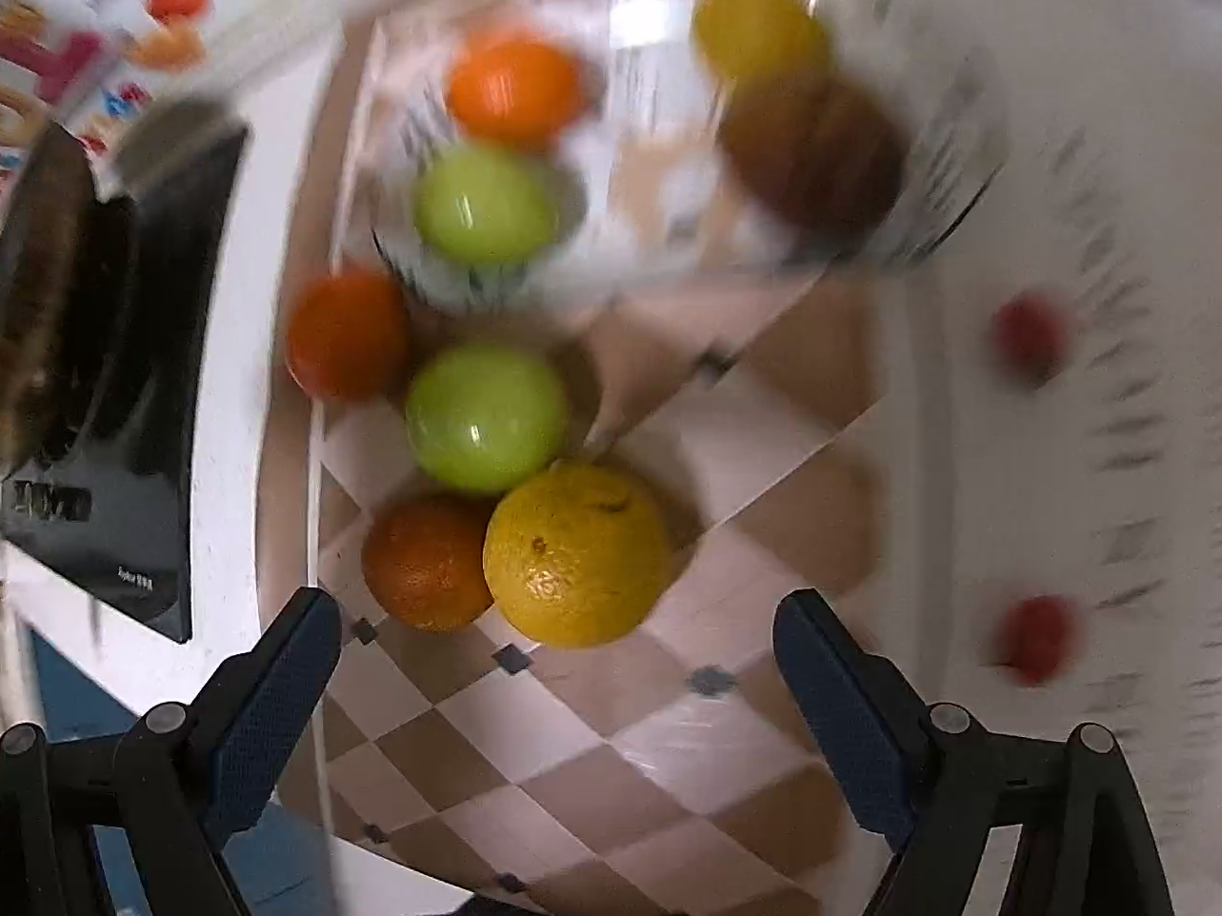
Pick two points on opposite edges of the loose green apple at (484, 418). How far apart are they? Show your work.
Real size ≈ 6.1 cm
Edges: (405, 426), (569, 411)
Size in the image = √((569 - 405)² + (426 - 411)²) = 165 px
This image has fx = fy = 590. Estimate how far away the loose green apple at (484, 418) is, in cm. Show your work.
Distance from the camera = focal length × real size / size in the image = 590 × 6.1 / 165 = 21.8 cm
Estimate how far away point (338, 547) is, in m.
0.28
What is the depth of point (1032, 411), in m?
0.16
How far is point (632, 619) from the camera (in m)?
0.18
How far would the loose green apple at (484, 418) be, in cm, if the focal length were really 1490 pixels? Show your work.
Distance from the camera = focal length × real size / size in the image = 1490 × 6.1 / 165 = 55.1 cm
